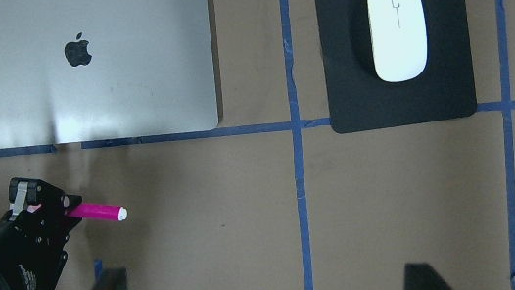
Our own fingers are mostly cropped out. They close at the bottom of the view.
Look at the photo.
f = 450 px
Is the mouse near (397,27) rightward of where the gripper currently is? yes
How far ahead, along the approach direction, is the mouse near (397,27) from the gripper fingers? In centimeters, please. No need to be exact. around 34 cm
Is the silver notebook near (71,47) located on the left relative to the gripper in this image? yes
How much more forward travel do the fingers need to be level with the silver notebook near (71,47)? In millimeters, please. around 357 mm
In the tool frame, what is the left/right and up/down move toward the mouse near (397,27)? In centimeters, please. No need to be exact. right: 16 cm, up: 11 cm
